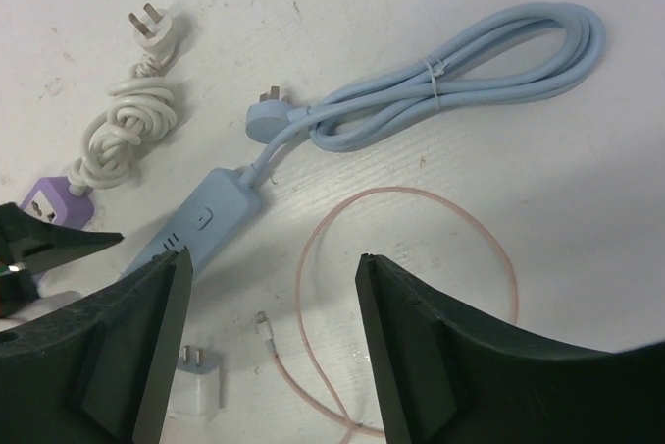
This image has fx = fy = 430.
how far ahead along the gripper direction is the white adapter located at (196, 384) 29 mm from the fingertips.
Does the white adapter located at (196, 384) lie left or right of the jaws? Pretty sure it's left.
